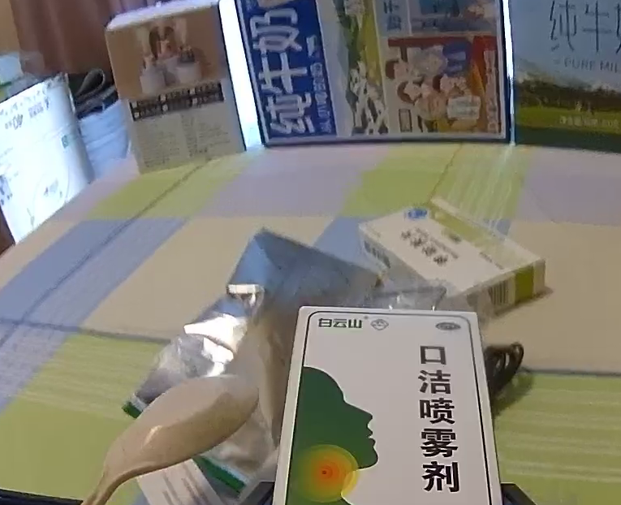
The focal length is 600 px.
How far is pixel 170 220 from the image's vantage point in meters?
0.579

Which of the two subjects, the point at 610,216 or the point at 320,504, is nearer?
the point at 320,504

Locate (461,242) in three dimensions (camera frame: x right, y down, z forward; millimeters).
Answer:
(99, -8, 392)

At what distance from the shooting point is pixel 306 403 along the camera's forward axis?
14.4 centimetres

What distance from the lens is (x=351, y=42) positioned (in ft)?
1.978

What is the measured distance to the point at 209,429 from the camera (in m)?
0.199

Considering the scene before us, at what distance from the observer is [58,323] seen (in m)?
0.453

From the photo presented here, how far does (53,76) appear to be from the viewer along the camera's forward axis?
4.513 ft

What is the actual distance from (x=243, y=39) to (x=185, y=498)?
0.526 m

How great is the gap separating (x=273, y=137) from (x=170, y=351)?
0.431 meters

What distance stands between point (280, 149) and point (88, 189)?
9.43 inches

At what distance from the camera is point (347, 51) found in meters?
0.609

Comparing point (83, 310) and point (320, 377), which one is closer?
point (320, 377)

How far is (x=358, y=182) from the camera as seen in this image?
0.573 metres

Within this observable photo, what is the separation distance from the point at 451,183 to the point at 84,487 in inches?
15.57

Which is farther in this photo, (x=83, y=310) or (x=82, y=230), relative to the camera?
(x=82, y=230)

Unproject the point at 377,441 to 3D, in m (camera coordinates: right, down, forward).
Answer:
(0.015, 0.043, 0.133)

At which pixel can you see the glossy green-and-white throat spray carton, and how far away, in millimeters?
(389, 480), 124 millimeters
